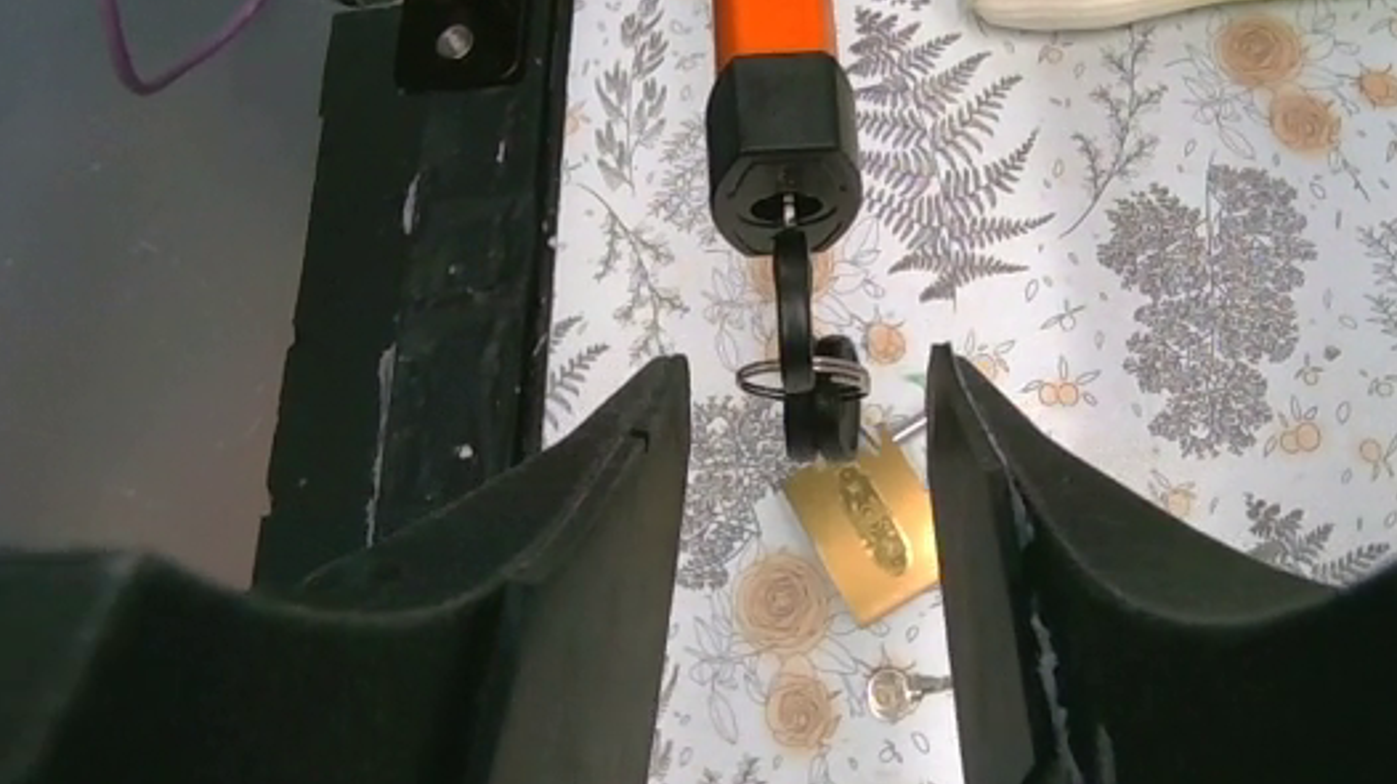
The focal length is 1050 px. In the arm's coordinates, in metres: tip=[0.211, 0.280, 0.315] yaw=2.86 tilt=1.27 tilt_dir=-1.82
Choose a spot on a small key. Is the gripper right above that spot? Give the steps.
Small key: at (899, 692)
Going straight down, the gripper lands at: (829, 419)
Error right in the picture: about -0.006 m (as if seen from straight overhead; perspective puts the point's pixel right of the landing spot)
Error up in the picture: about -0.042 m
Picture right, in the arm's axes = (cos(yaw), sin(yaw)) = (cos(2.86), sin(2.86)) = (-0.961, 0.278)
Picture up, in the arm's axes = (-sin(yaw), cos(yaw)) = (-0.278, -0.961)
Move = error right * picture right + error up * picture up = -0.006 * (-0.961, 0.278) + (-0.042) * (-0.278, -0.961) = (0.017, 0.039) m
Goal = tip + move = (0.211, 0.280) + (0.017, 0.039) = (0.228, 0.319) m
Length of the move = sqrt(0.017^2 + 0.039^2) = 0.043 m
Lined up (within 0.02 m)? 0.043 >= 0.02, so no
